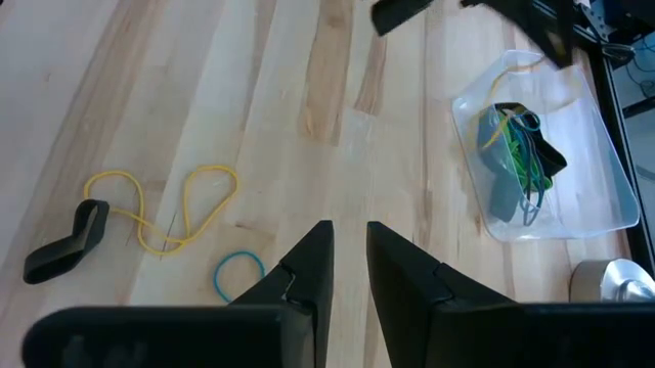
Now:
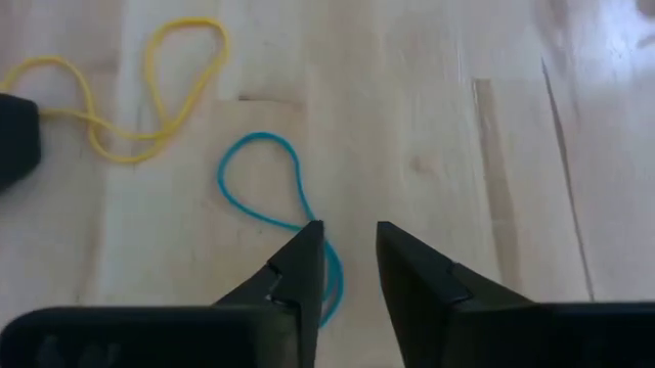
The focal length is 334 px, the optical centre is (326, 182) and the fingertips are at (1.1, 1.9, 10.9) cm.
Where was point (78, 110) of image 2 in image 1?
[133, 213]
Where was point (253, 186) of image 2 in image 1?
[233, 285]
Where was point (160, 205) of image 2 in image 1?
[172, 286]
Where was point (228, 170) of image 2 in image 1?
[221, 271]
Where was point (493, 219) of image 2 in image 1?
[366, 329]
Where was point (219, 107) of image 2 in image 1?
[223, 228]
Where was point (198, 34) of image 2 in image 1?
[220, 177]
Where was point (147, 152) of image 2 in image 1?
[172, 250]
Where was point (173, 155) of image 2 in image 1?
[188, 255]
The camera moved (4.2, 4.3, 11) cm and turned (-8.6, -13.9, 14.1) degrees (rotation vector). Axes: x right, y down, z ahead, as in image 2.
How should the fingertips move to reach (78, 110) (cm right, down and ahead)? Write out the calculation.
Same point in image 1: (133, 213)
Lens distortion: small
With the camera's turn undone = (133, 213) rotated by (8.6, 13.9, -14.1) degrees = (236, 194)
Parallax in x = 236 - 78 = 158 px
Pixels from centre = 236 - 326 = -90 px
Depth = (focal length · move right - pixels from centre · move ahead) / parallax = (334 · 4.2 - (-90) · 11) / 158 = (1402.8 - (-990)) / 158 = 2392.8 / 158 = 15.1 cm
Right of the camera ≈ -11.4 cm
Down from the camera ≈ -3.3 cm
From the fingertips = (right, down, depth) - fingertips = (-11.4, -3.3, 15.1) - (1.1, 1.9, 10.9) = (-12.5, -5.2, 4.2) cm
Between the fingers? no
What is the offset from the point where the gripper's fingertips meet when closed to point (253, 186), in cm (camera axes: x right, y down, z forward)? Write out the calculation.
Same point in image 1: (233, 285)
Lens distortion: small
With the camera's turn undone = (233, 285) rotated by (8.6, 13.9, -14.1) degrees = (337, 239)
Parallax in x = 337 - 253 = 84 px
Pixels from centre = 337 - 326 = 11 px
Depth = (focal length · move right - pixels from centre · move ahead) / parallax = (334 · 4.2 - 11 · 11) / 84 = (1402.8 - 121) / 84 = 1281.8 / 84 = 15.3 cm
Right of the camera = (x - centre x) · depth / focal length = (253 - 326) · 15.3 / 334 = -3.3 cm
Down from the camera = (y - centre y) · depth / focal length = (186 - 182) · 15.3 / 334 = 0.2 cm
From the fingertips = (right, down, depth) - fingertips = (-3.3, 0.2, 15.3) - (1.1, 1.9, 10.9) = (-4.4, -1.7, 4.4) cm
Between the fingers? no
